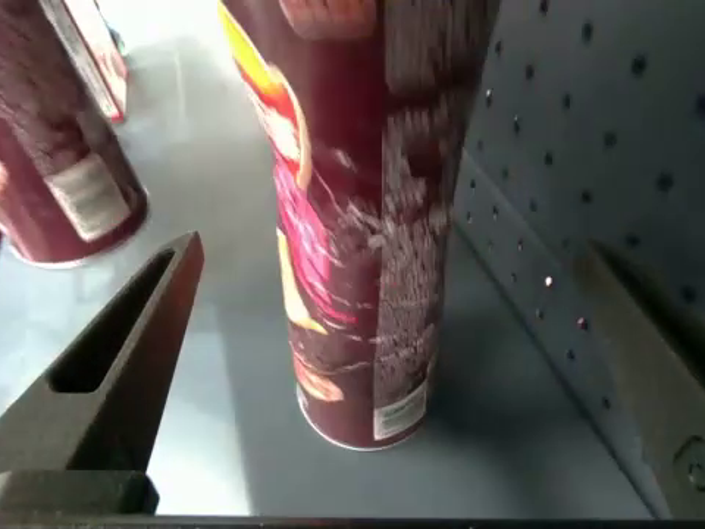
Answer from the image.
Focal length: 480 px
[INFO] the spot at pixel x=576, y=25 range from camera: 16.4 centimetres
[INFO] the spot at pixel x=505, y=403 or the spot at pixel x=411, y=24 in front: the spot at pixel x=411, y=24
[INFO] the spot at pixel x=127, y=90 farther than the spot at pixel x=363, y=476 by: 25.8 centimetres
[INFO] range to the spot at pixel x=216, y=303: 29.1 centimetres
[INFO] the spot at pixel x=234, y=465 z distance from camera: 22.8 centimetres
